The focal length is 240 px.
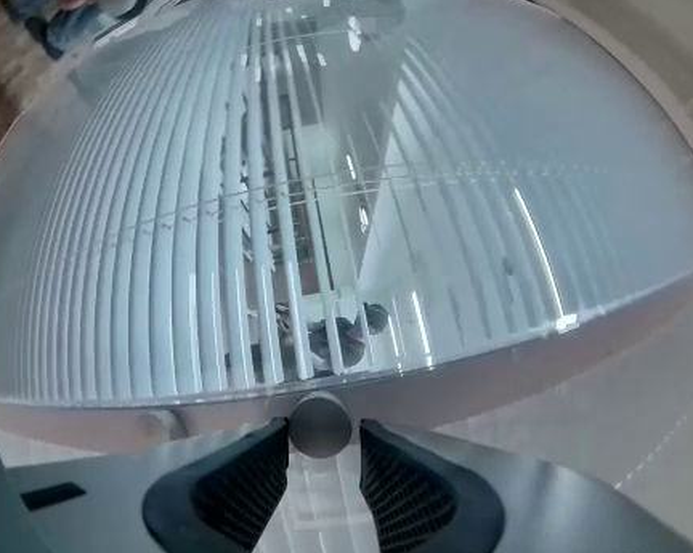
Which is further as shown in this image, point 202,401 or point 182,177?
point 182,177

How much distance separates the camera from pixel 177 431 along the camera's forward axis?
3.77 inches

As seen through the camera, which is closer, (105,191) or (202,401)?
(202,401)

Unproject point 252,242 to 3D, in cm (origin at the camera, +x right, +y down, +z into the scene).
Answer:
(-6.3, -2.4, 15.7)

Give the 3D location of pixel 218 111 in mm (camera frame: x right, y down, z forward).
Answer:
(-127, -177, 209)

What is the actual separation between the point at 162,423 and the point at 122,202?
0.650 ft

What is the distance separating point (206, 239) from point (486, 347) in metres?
0.20

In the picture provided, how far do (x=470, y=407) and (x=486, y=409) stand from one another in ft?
0.03

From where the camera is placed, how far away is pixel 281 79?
9.20 inches

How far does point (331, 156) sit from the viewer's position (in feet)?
0.64

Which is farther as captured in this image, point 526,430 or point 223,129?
point 223,129

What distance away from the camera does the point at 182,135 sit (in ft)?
0.64

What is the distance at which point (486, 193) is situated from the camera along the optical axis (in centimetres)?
18.6

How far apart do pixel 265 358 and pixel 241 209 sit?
0.358ft

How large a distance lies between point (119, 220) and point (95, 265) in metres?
0.04

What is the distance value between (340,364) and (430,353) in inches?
2.00

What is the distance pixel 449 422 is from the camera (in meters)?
0.11

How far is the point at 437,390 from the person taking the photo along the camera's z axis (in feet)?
0.37

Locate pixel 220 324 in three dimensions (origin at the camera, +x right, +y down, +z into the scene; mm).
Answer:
(-76, 29, 132)

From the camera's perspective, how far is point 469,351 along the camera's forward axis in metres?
0.13

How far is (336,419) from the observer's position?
9.2 cm
